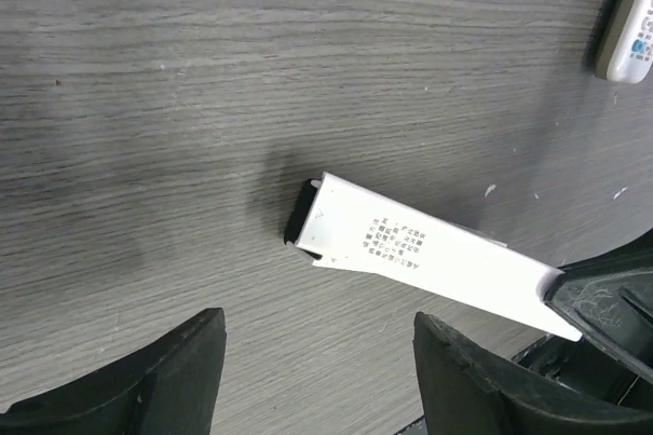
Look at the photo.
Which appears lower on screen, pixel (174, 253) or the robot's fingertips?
The robot's fingertips
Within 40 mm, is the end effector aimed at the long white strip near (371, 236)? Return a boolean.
True
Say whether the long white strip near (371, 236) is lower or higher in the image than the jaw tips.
Higher
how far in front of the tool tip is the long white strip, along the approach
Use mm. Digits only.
39
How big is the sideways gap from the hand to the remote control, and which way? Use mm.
right: 179
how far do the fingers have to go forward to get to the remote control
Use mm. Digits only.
183
